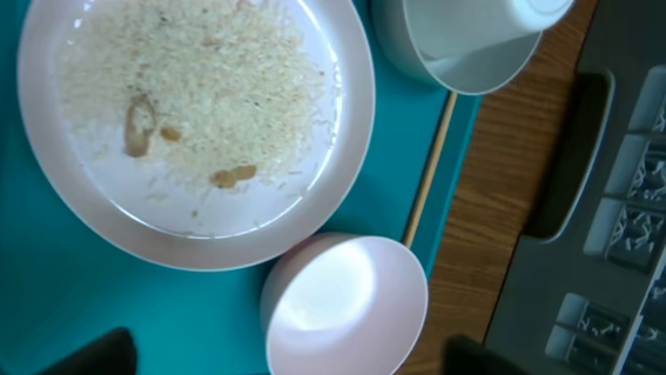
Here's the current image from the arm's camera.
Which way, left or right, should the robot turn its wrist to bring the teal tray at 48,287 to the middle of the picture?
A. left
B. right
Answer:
A.
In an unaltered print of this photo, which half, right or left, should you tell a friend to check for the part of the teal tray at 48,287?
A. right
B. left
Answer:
B.
